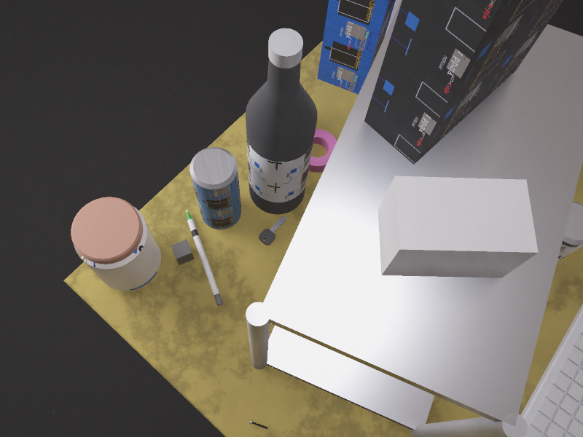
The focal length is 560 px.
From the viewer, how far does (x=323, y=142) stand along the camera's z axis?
78.6cm

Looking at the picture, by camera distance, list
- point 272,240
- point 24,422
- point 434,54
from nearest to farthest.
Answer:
point 434,54, point 272,240, point 24,422

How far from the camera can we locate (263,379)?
67.3 cm

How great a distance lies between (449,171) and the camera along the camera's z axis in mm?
485

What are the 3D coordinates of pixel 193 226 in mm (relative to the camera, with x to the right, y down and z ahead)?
(-127, 11, 732)

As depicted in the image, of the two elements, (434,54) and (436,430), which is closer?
(434,54)

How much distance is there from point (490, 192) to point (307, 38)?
53.73 inches

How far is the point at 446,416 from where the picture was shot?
26.24 inches

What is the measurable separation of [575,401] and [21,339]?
1157 millimetres

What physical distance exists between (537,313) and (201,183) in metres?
0.359

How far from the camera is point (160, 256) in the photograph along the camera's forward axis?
714mm

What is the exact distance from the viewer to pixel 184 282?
71.2cm

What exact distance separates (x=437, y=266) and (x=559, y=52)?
26.9cm

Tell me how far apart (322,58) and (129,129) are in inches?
34.67

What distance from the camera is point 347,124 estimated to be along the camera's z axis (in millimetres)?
497

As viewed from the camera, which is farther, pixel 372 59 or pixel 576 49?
pixel 372 59

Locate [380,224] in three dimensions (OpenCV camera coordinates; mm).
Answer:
(72, 5, 457)

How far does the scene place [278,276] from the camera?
443 millimetres

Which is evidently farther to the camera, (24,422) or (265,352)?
(24,422)

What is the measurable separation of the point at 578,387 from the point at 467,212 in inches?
15.82

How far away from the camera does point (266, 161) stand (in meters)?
0.618

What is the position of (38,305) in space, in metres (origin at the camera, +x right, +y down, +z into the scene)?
(-0.599, 0.207, 1.338)

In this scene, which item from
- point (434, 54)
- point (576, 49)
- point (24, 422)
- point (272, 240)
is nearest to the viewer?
point (434, 54)
